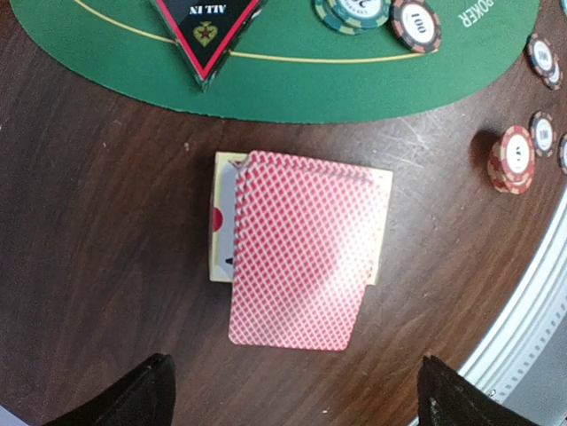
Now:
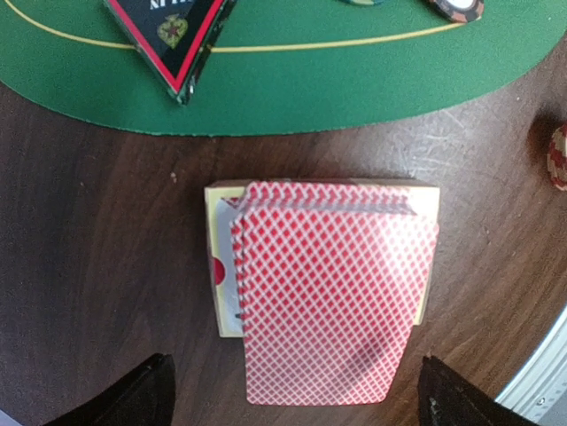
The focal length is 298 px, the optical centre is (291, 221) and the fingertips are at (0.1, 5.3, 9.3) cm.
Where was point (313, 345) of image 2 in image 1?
[289, 283]
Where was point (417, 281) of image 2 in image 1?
[372, 236]
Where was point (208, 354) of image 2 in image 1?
[192, 308]
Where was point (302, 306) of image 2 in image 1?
[283, 246]
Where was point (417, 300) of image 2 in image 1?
[373, 252]
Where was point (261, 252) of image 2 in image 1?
[258, 198]
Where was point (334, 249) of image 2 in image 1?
[311, 202]
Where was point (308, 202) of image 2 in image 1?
[294, 167]
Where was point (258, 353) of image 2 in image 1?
[244, 288]
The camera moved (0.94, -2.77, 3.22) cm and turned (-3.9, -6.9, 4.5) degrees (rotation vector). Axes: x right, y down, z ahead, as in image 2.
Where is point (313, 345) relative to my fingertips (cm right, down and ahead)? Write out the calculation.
In image 1: (289, 283)
Lens distortion: too large to triangulate
Depth ≈ 10.5 cm
Right of the camera ≈ 0.9 cm
Down from the camera ≈ 4.6 cm
Offset = (right, down, depth) − fingertips = (0.9, 4.6, 10.5) − (0.1, 5.3, 9.3) = (0.8, -0.7, 1.2) cm
Between the fingers? maybe
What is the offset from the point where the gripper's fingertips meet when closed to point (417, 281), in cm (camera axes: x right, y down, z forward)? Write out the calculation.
In image 1: (372, 236)
Lens distortion: small
Without the rotation = (372, 236) rotated by (3.9, 6.9, -4.5) degrees = (412, 208)
Parallax in y = 208 − 281 = -73 px
Pixels from centre = 208 − 221 = -13 px
Depth = (focal length × move down − pixels from centre × move ahead) / parallax = (298 × (-2.77) − (-13) × 3.22) / (-73) = (-825.46 − (-41.86)) / (-73) = -783.6 / (-73) = 10.7 cm
Right of the camera ≈ 4.9 cm
Down from the camera ≈ 2.3 cm
Offset = (right, down, depth) − fingertips = (4.9, 2.3, 10.7) − (0.1, 5.3, 9.3) = (4.8, -3.0, 1.4) cm
Between the fingers? no
